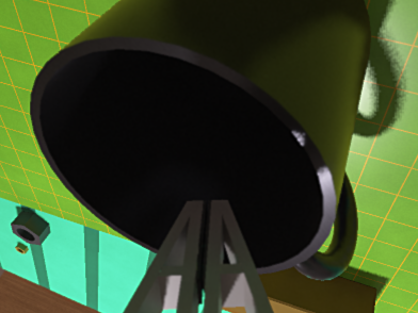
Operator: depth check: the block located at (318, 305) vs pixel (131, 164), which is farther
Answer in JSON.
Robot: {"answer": "block located at (318, 305)"}
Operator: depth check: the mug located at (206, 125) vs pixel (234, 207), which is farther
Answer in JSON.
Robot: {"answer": "mug located at (206, 125)"}
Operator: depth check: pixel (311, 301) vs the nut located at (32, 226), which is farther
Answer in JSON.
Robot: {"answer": "nut located at (32, 226)"}
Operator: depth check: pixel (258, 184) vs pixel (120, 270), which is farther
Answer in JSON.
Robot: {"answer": "pixel (120, 270)"}
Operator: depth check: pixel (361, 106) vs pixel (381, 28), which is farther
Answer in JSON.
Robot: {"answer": "pixel (361, 106)"}
